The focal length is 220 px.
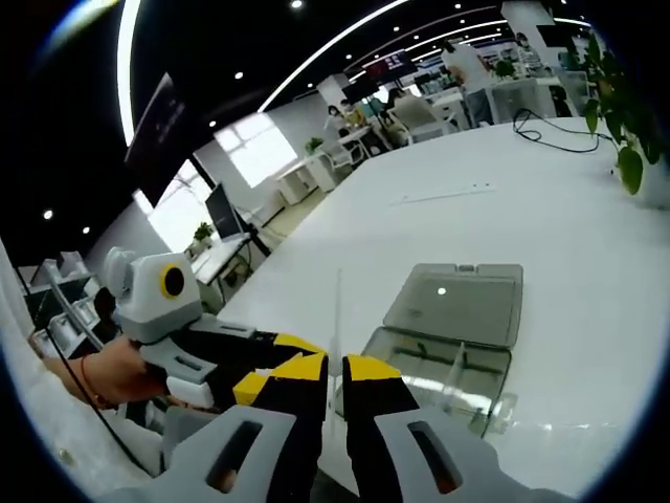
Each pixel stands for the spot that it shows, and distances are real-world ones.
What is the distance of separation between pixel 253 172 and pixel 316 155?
6.284 ft

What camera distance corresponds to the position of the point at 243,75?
299.0 cm

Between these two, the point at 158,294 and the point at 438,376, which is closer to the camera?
the point at 158,294

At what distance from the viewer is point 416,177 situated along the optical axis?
651 millimetres

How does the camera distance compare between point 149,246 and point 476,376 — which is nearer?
point 476,376

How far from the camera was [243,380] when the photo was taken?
10.2 centimetres

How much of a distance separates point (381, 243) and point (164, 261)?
0.415m

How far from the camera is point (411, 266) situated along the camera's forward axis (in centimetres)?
37.1

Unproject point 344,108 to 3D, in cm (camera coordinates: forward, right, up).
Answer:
(372.8, 17.9, 295.8)

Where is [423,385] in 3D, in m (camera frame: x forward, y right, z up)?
(0.206, 0.099, -0.146)

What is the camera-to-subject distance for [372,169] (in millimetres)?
1008

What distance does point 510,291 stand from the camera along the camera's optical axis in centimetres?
20.1

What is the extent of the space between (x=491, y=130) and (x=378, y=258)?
78.5 cm

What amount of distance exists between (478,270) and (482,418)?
0.605 ft

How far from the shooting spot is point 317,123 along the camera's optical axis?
18.340ft

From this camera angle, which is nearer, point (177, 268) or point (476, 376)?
point (177, 268)

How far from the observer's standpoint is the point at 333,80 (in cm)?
437.4

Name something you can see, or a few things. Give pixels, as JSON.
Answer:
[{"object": "long clear divider", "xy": [337, 309]}]
